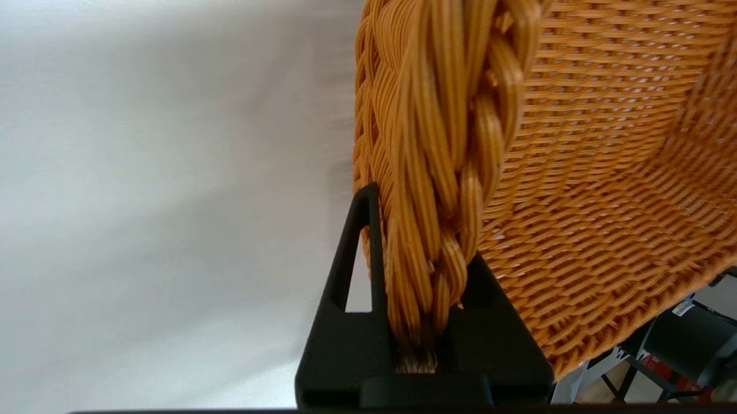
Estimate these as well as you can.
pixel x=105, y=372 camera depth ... 15.8 cm.
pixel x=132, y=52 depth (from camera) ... 11.8 cm.
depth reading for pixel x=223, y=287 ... 16.9 cm.
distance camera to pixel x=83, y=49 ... 11.2 cm.
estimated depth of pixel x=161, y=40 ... 12.0 cm.
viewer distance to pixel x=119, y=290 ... 14.7 cm.
